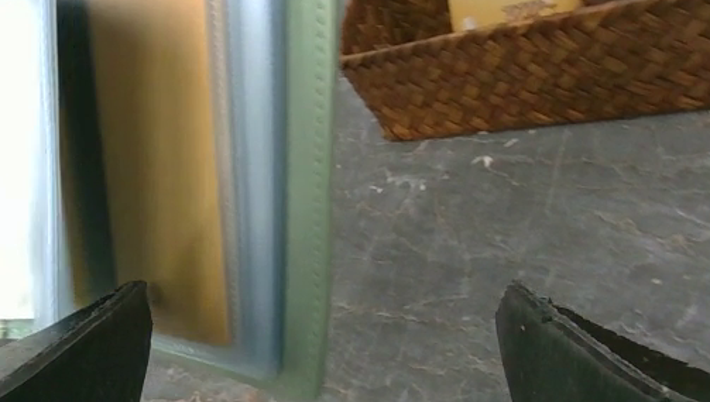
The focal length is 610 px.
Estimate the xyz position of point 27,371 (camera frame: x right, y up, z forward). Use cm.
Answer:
(-4.8, -2.5, 8.6)

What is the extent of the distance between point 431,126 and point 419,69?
0.160ft

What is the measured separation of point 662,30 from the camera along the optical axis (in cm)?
28.0

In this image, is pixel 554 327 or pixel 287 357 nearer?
pixel 554 327

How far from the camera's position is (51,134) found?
0.135m

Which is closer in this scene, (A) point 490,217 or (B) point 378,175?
(A) point 490,217

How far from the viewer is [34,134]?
0.142 metres

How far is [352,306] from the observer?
1.169 ft

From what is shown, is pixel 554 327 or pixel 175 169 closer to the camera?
pixel 554 327

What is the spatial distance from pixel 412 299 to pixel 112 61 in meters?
0.234

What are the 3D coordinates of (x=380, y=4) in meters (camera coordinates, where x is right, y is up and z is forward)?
(0.017, 0.137, 0.431)

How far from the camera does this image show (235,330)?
0.452 feet

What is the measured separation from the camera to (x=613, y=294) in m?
0.285

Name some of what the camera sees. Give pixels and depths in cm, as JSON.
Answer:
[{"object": "credit cards", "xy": [158, 151], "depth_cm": 13.8}, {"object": "wicker basket", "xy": [638, 45], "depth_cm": 29.1}]

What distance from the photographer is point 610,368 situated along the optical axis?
9.2 centimetres

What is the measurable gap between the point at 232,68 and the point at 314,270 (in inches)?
1.83

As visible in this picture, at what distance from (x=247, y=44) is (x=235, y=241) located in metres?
0.042

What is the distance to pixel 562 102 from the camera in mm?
337
